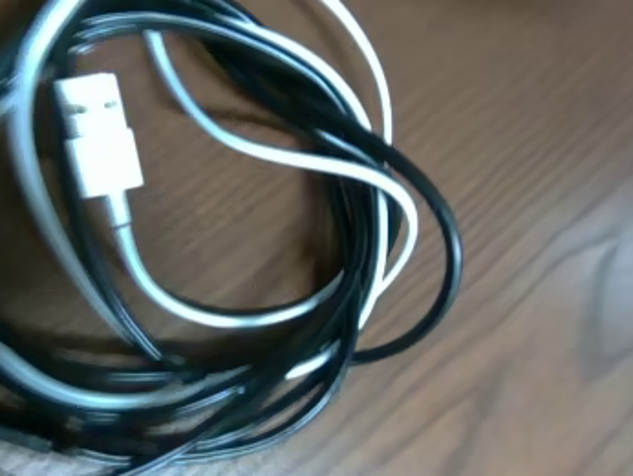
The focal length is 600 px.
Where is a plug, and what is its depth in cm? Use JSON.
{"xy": [99, 145], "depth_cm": 15.0}
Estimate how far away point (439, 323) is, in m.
0.212
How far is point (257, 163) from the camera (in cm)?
17.9
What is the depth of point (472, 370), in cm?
22.0
